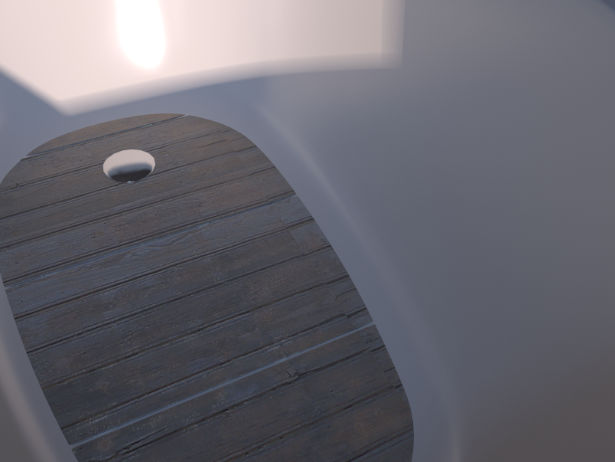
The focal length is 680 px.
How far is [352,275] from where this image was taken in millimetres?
1417

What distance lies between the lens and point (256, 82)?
5.69 feet

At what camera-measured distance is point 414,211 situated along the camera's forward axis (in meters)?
1.32

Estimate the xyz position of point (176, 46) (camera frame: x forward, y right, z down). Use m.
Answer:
(1.78, -0.34, -0.48)

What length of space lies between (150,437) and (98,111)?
93cm

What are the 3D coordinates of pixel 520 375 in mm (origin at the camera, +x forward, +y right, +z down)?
(1057, 333, 225)

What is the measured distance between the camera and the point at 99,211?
4.97ft

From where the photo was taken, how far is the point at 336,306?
4.46 feet

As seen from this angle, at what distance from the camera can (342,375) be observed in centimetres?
125

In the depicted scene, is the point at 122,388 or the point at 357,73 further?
the point at 357,73

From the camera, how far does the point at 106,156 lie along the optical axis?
164 centimetres

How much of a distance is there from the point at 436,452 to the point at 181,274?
0.61 metres

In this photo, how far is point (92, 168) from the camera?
1.61 meters

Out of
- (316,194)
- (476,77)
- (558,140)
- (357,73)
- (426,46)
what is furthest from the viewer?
(316,194)

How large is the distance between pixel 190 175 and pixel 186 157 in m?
0.07

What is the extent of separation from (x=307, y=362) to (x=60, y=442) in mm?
447

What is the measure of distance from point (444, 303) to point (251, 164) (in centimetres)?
64

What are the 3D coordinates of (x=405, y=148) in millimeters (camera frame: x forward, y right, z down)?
(1340, 192, -163)

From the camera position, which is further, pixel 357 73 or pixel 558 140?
pixel 357 73

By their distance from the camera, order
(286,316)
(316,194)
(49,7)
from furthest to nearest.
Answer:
(49,7)
(316,194)
(286,316)

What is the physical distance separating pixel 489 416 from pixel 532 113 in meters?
0.49

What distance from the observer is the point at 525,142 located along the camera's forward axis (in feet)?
3.46

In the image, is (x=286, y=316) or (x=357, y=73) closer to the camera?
(x=286, y=316)
